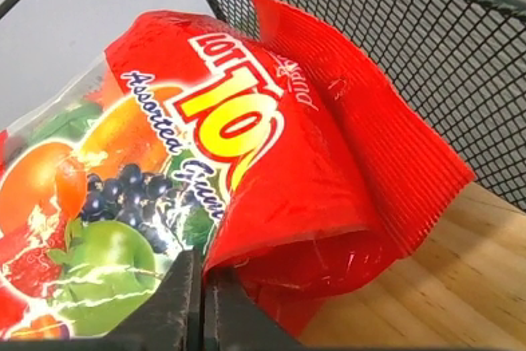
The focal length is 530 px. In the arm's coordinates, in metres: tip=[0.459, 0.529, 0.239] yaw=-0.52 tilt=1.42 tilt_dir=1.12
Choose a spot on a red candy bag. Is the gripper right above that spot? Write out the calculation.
Red candy bag: pixel (272, 154)
Where the gripper would land: (206, 264)
Gap right in the picture ≈ 0.025 m
Gap up in the picture ≈ 0.020 m
Picture right, in the arm's axes = (cos(yaw), sin(yaw)) = (cos(-0.52), sin(-0.52)) = (0.868, -0.497)
Picture up, in the arm's axes = (-sin(yaw), cos(yaw)) = (0.497, 0.868)
Move = gap right * picture right + gap up * picture up = 0.025 * (0.868, -0.497) + 0.020 * (0.497, 0.868) = (0.032, 0.005) m
Goal = tip + move = (0.459, 0.529) + (0.032, 0.005) = (0.491, 0.534) m
Length of the move = sqrt(0.032^2 + 0.005^2) = 0.032 m
Lined up (within 0.02 m)? 0.032 >= 0.02, so no
